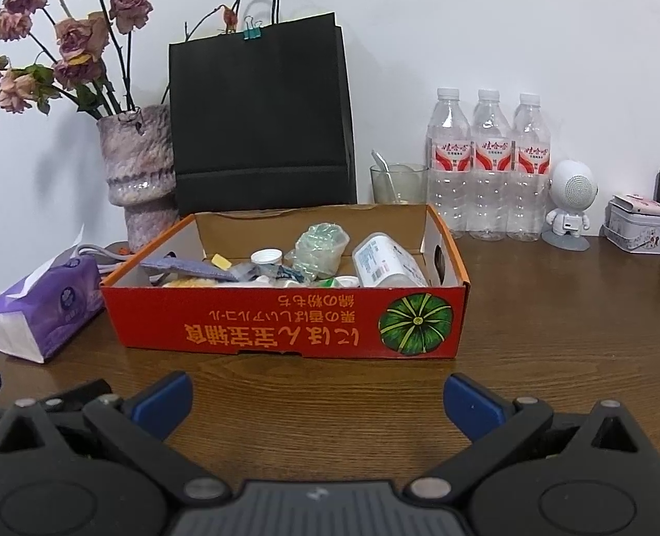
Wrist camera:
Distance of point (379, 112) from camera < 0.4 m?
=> no
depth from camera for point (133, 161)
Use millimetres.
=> 511 mm
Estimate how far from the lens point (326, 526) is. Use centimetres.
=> 4.6 cm
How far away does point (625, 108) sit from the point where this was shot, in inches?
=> 18.4 in
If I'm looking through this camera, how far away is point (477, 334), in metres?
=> 0.340 m
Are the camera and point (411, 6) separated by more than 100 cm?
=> no
